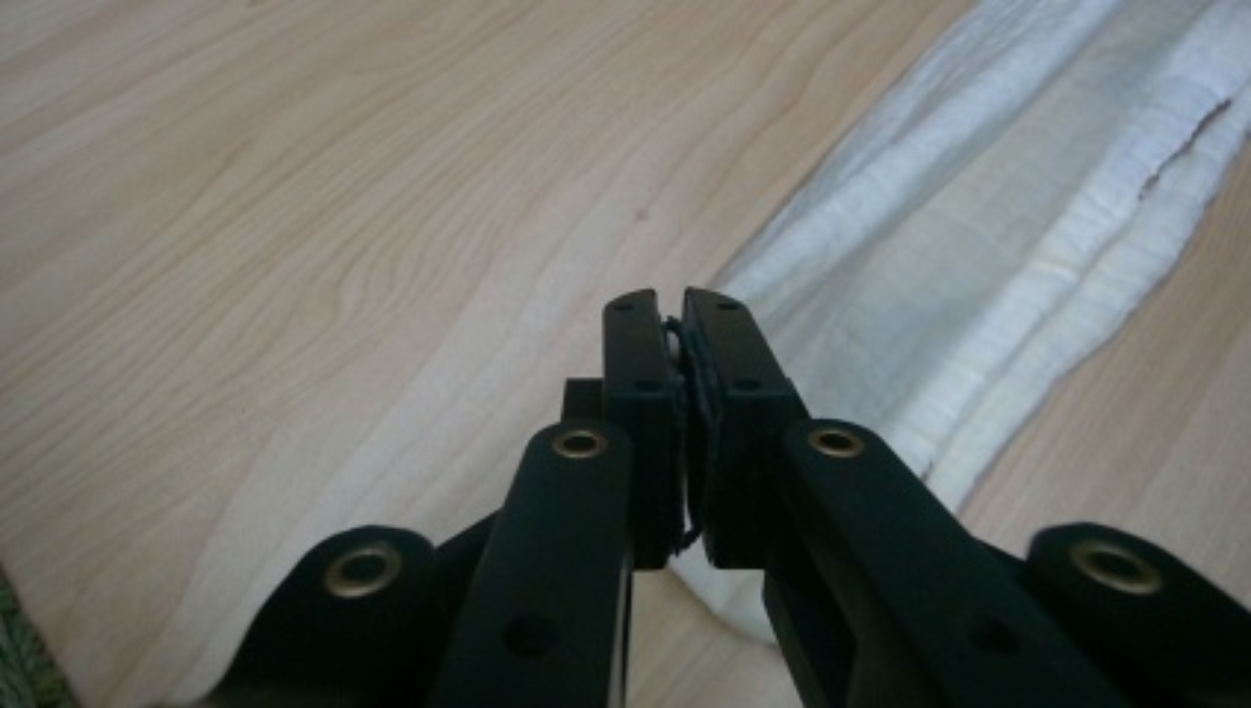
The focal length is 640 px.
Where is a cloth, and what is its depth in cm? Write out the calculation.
Position in the image: (1004, 222)
Edge pixels: (896, 87), (1138, 304)
Size in the image = √((1138 - 896)² + (304 - 87)²) = 325 px
Real size ≈ 10.3 cm
Distance = focal length · real size / size in the image = 640 · 10.3 / 325 = 20.3 cm
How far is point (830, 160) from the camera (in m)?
0.209
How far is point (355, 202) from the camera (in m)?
0.205
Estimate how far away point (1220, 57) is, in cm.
22.5
